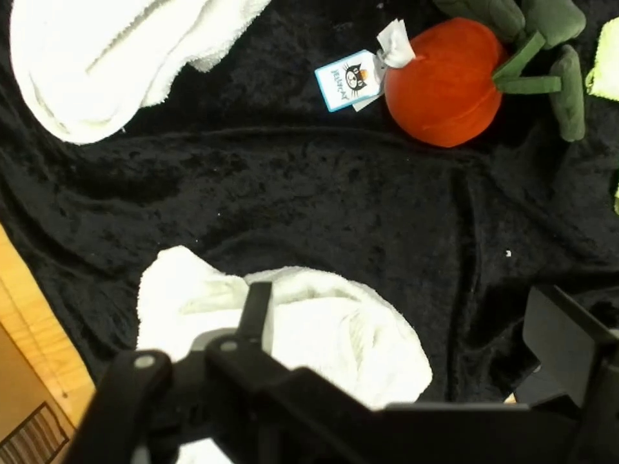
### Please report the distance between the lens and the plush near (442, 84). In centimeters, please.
28.4 centimeters

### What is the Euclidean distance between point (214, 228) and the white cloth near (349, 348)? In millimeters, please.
136 millimeters

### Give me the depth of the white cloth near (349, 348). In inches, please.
13.5 inches

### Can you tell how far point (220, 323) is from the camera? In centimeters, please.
31.8 centimeters

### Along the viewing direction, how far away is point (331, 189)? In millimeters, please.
360 millimeters

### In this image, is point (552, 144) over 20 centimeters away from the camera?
Yes

